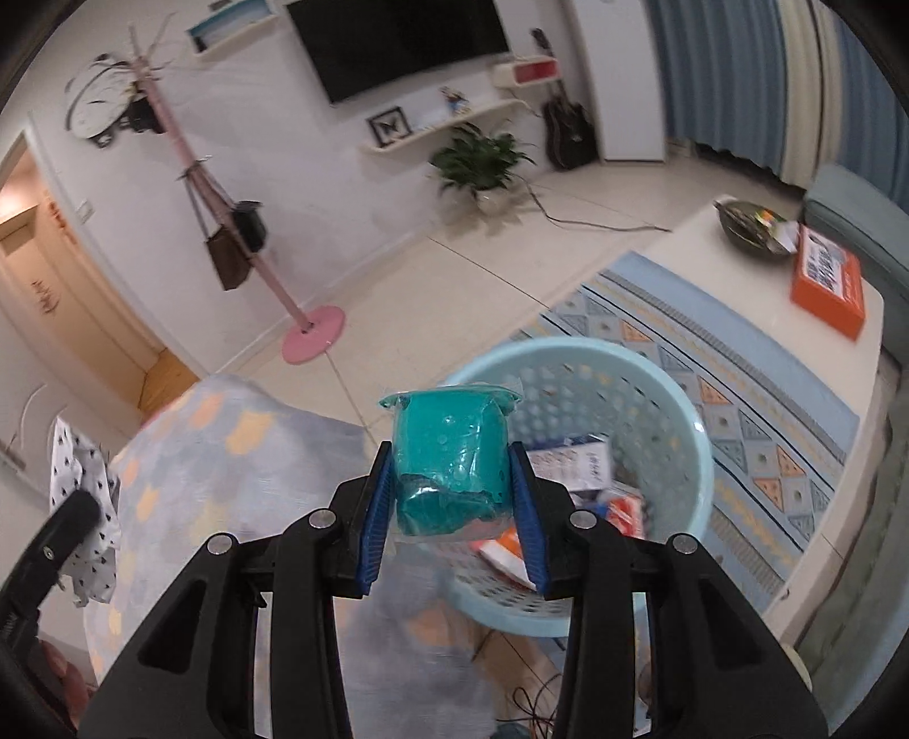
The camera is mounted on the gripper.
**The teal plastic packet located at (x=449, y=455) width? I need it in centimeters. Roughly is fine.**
around 4cm

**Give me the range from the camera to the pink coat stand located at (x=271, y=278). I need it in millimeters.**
around 1347mm

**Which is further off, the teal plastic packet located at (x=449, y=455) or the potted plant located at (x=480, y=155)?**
the potted plant

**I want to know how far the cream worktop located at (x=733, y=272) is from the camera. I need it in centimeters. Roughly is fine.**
around 61cm

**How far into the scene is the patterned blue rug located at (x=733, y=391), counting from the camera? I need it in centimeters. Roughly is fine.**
around 47cm

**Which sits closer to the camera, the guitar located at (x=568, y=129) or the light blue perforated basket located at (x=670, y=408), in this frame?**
the light blue perforated basket

